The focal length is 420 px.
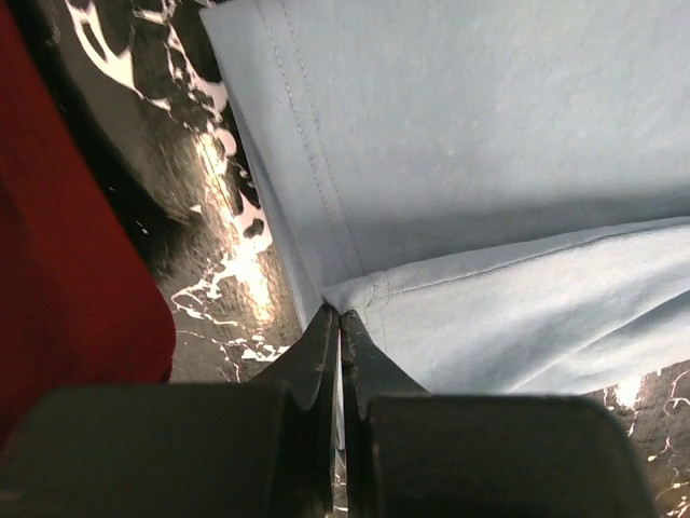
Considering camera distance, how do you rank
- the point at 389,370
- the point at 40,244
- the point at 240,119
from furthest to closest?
the point at 240,119 > the point at 40,244 > the point at 389,370

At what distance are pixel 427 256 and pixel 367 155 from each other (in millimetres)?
51

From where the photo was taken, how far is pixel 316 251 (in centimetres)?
17.1

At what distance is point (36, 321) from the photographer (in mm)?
121

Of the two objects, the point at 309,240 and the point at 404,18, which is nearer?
the point at 404,18

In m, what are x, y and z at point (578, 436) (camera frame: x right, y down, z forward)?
(0.018, 0.013, 0.032)

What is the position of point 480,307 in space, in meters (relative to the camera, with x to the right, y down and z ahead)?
(0.060, 0.020, 0.188)

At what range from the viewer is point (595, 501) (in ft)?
0.10

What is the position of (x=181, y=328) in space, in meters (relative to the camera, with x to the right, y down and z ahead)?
(-0.073, 0.029, 0.185)

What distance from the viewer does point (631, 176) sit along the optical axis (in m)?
0.18

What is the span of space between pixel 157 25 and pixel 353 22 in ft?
0.20

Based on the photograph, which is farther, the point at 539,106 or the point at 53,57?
the point at 539,106

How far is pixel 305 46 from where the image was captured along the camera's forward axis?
0.14 metres

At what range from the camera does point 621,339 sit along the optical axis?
0.703ft

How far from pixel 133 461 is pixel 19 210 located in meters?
0.12

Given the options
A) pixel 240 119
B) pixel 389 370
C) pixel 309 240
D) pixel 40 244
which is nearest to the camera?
pixel 389 370

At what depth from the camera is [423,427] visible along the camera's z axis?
4.1 centimetres

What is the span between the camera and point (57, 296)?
0.413 ft

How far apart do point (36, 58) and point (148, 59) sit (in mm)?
33

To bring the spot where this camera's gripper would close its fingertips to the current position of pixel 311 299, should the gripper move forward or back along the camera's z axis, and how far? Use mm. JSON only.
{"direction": "forward", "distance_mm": 33}

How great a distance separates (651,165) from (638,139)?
1.5cm

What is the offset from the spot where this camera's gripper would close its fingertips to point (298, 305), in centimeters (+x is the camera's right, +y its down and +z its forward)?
(-1.9, -0.1, 3.5)

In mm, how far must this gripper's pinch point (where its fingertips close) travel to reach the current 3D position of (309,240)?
37

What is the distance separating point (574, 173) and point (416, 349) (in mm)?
101

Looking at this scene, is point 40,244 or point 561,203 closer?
point 40,244

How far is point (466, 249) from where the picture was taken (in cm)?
18.1

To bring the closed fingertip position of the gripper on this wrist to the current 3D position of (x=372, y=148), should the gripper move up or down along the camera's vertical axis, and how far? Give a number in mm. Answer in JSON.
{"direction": "up", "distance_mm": 62}
